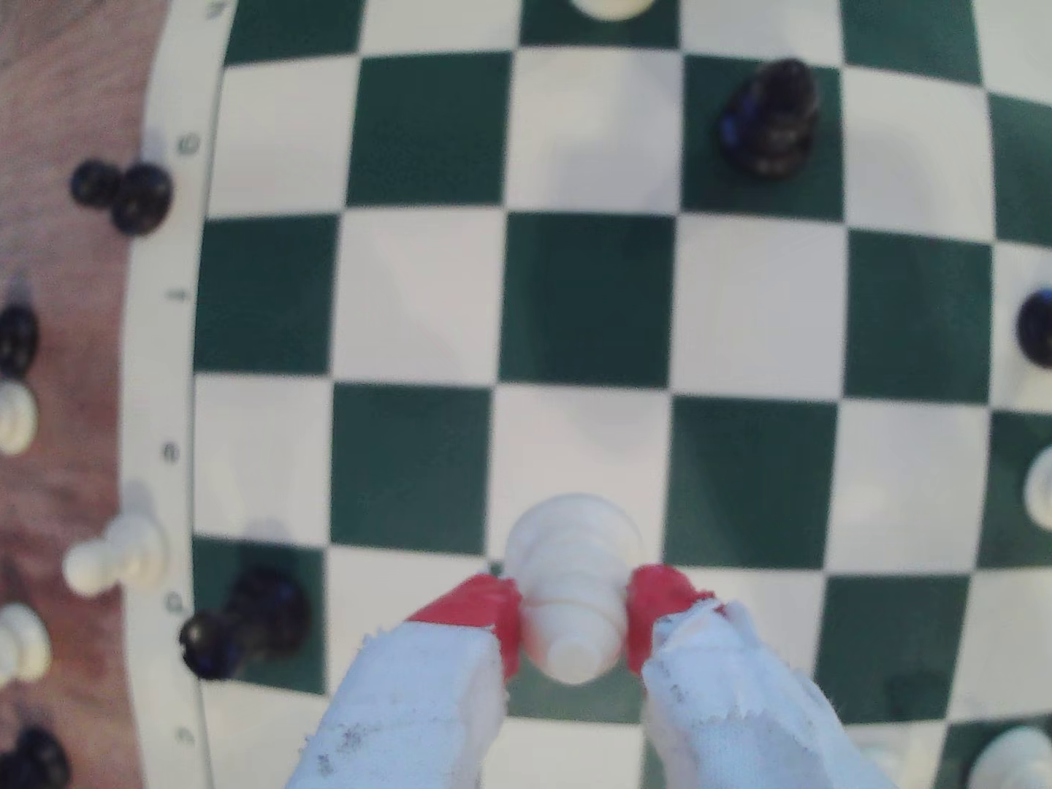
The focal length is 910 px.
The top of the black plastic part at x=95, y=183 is 3.0 centimetres above the tabletop.
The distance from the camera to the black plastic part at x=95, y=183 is 17.3 centimetres.
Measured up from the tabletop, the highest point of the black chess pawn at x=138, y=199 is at 3.0 centimetres.
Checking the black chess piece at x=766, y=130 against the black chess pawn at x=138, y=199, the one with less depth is the black chess piece.
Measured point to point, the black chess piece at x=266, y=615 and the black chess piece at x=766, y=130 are 14.5 centimetres apart.
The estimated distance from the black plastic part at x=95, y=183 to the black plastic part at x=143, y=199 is 1.8 centimetres.
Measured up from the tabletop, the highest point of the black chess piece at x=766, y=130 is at 3.5 centimetres.
